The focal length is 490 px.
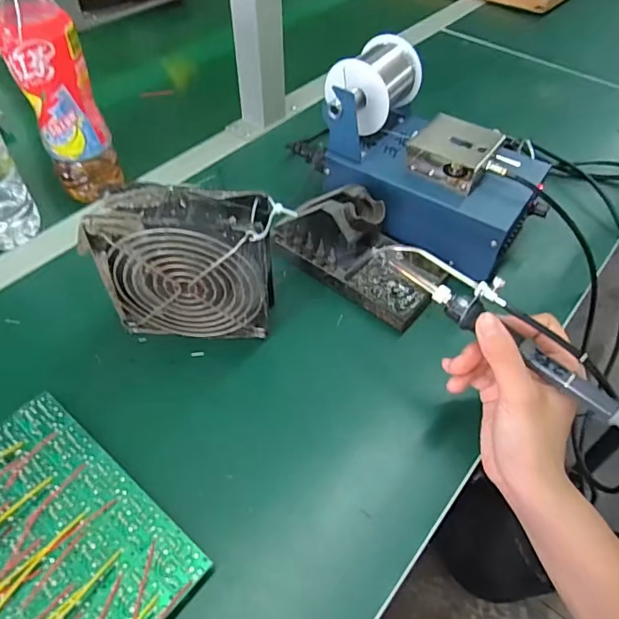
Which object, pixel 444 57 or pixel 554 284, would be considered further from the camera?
pixel 444 57

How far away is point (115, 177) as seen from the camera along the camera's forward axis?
52.5 centimetres

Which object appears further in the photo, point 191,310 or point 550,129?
point 550,129

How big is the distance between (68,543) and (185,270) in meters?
0.185

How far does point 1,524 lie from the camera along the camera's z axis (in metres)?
0.301

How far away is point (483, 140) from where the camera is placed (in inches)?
16.90

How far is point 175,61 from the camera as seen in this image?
94.2 cm

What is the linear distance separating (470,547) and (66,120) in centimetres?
93.1

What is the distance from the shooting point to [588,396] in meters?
0.301

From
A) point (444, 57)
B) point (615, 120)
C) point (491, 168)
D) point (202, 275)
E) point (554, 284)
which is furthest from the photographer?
point (444, 57)

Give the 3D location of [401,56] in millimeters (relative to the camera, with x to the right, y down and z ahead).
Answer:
(85, -236, 461)

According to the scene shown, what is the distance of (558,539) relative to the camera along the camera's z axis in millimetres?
312

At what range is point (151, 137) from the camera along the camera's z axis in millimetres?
991

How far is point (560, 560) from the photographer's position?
12.50 inches

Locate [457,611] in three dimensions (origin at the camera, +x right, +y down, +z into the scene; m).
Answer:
(0.285, 0.584, 0.956)

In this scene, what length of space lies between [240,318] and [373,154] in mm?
200

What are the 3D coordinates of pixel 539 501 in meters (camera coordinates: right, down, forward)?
(0.143, 0.120, 0.308)

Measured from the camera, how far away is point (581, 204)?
1.768 ft

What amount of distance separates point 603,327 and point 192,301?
138.9cm

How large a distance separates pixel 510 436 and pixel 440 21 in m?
0.771

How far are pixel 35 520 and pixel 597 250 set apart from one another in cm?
54.8

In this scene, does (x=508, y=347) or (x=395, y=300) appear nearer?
(x=508, y=347)

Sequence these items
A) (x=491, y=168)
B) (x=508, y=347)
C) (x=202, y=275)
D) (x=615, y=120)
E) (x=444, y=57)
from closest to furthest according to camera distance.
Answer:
(x=508, y=347) < (x=202, y=275) < (x=491, y=168) < (x=615, y=120) < (x=444, y=57)
